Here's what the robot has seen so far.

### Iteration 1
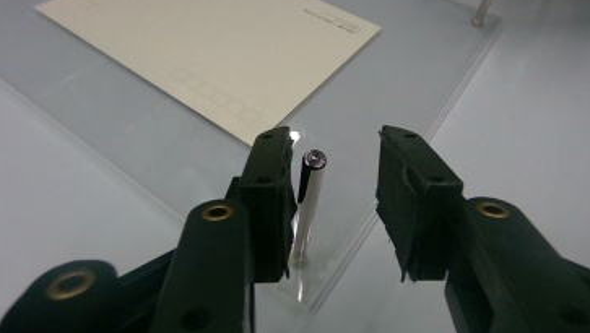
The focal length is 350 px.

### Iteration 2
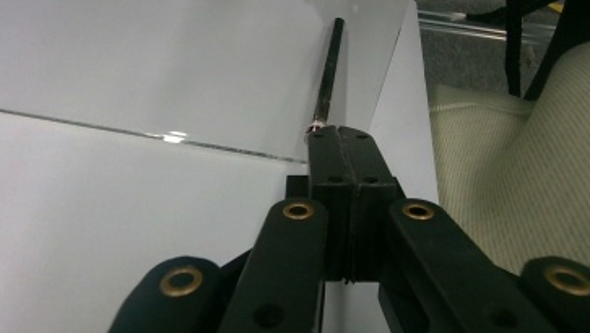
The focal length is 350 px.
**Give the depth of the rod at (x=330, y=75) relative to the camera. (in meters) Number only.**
0.123

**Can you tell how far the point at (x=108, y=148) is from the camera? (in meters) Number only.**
0.121

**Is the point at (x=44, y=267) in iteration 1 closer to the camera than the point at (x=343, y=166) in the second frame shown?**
No

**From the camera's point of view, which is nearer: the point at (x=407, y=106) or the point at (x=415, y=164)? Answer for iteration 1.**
point at (x=415, y=164)

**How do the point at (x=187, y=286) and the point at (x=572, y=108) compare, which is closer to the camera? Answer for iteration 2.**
point at (x=187, y=286)

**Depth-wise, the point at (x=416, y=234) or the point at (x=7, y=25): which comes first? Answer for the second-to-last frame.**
point at (x=416, y=234)

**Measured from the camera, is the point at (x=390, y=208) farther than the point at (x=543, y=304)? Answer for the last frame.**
Yes

